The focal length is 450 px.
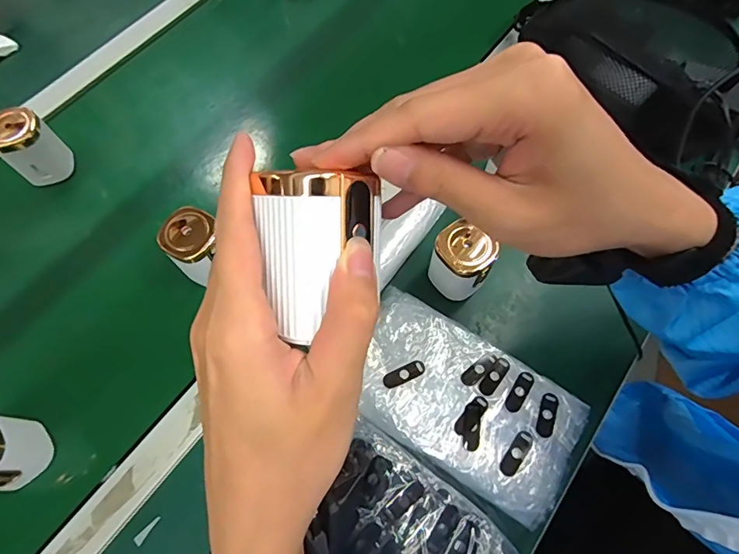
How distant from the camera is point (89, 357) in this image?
0.656 meters

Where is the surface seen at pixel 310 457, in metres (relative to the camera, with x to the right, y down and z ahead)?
(-0.024, 0.073, 0.182)

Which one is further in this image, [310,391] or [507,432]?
[507,432]

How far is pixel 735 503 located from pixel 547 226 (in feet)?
0.906

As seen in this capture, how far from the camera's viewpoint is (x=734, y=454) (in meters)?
0.283

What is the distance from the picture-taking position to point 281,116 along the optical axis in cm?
91.4

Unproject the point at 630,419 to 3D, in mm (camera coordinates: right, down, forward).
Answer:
(294, 160, 508)

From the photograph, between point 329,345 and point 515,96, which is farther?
point 329,345

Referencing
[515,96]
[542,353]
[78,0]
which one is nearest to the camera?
[515,96]

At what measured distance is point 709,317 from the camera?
0.268 m

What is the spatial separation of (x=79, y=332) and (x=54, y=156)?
252mm

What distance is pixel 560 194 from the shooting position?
0.593 ft

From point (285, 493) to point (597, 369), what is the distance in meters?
0.376

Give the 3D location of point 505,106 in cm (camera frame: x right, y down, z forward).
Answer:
(4.9, -6.1, 16.2)

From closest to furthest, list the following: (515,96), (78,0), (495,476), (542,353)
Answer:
(515,96) < (495,476) < (542,353) < (78,0)

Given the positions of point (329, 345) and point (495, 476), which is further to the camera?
point (495, 476)

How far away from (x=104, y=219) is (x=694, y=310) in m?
0.707

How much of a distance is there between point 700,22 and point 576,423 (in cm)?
53.3

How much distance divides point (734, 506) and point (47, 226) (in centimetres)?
79.4

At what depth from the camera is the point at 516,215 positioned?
0.618ft

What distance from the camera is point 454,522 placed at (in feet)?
1.260

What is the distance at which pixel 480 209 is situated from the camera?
0.625 feet

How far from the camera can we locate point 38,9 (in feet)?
2.324
